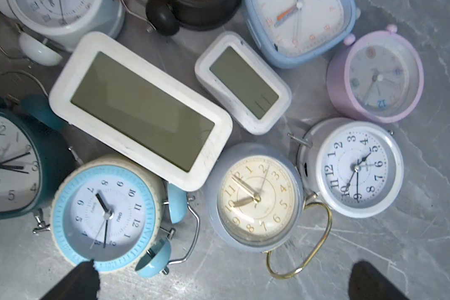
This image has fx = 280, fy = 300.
which way should the gripper go, right or left, to line up with the dark teal clock at (13,137)?

left

Which way across the photo must the dark teal clock at (13,137) be dragged so that it reaches the alarm clock at (300,10)? Answer right or left.

right

As seen in the frame, should the alarm clock at (300,10) be carried up or down to reach the dark teal clock at (13,137)?

down

